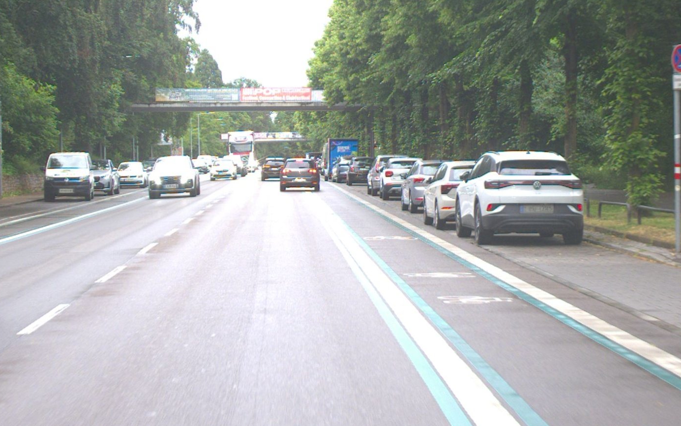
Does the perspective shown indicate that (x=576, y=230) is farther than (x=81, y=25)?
No

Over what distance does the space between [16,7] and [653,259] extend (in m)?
36.7

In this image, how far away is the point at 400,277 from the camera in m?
21.2

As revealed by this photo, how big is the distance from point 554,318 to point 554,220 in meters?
12.7

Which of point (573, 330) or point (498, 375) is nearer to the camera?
point (498, 375)

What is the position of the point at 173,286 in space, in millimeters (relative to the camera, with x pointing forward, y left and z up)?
(20084, 1986, -863)

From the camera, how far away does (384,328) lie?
14.9 metres

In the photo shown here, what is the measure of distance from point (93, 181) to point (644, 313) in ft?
173

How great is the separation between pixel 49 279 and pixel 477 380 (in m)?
10.7

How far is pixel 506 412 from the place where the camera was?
9.98m

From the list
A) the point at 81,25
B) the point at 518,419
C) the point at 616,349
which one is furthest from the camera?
the point at 81,25

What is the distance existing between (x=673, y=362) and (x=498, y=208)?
628 inches

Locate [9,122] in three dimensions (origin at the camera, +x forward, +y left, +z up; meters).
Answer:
(68.30, 13.47, 3.67)

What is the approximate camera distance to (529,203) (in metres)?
28.6

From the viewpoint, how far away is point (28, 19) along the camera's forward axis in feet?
197

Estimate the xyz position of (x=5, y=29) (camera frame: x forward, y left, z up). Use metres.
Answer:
(57.90, 11.58, 6.31)

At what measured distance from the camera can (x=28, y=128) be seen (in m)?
71.0

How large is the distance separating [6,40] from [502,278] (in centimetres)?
3842

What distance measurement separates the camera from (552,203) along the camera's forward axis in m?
28.6

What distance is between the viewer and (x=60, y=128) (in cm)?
7678

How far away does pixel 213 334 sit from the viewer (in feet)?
46.9

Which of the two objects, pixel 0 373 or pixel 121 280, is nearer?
pixel 0 373

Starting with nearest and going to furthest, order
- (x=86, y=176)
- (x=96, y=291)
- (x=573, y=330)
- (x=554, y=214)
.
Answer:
(x=573, y=330) → (x=96, y=291) → (x=554, y=214) → (x=86, y=176)
